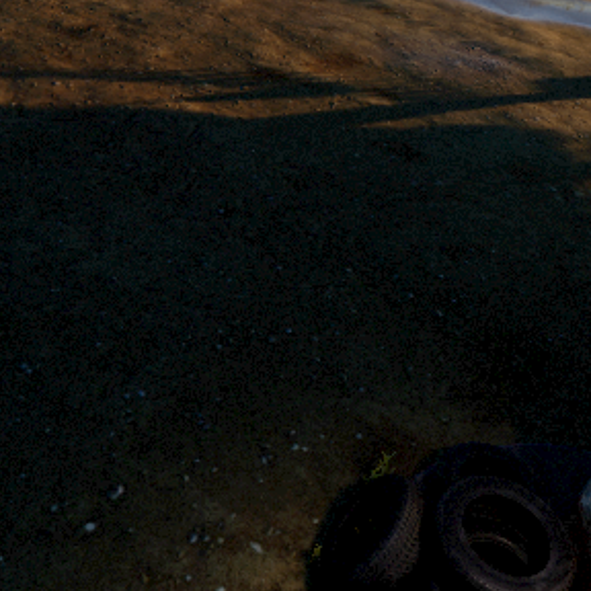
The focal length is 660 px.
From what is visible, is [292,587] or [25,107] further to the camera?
[25,107]

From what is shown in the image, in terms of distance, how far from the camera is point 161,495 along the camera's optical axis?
4.12 m

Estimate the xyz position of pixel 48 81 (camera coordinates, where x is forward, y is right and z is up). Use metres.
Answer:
(8.60, -3.33, 2.92)

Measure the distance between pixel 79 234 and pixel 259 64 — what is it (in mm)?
5399

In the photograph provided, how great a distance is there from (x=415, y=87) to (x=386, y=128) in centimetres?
189

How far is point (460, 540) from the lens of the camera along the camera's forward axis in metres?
3.26

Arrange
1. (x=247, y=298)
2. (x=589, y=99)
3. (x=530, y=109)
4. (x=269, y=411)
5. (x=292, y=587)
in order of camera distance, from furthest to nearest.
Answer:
(x=589, y=99) > (x=530, y=109) > (x=247, y=298) > (x=269, y=411) > (x=292, y=587)

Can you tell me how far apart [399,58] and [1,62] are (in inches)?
260

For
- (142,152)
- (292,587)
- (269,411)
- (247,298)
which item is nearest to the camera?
(292,587)

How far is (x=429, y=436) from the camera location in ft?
15.5

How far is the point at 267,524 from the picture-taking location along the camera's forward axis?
13.3 ft

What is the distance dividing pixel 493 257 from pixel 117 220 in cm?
383

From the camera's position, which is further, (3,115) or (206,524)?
(3,115)

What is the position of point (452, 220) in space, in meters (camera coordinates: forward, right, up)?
(7.26, 1.75, 0.87)

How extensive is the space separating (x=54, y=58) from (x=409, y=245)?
19.8 ft

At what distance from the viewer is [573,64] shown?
41.4ft

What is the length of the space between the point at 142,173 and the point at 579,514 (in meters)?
5.43

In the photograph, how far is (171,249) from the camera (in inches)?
241

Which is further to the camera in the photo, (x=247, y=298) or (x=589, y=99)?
(x=589, y=99)

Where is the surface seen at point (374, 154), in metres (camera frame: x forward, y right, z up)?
(8.34, 1.02, 1.85)

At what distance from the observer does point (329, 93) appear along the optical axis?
9.68 metres

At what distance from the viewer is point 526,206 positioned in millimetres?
7830

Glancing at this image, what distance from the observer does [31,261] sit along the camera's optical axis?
570 cm
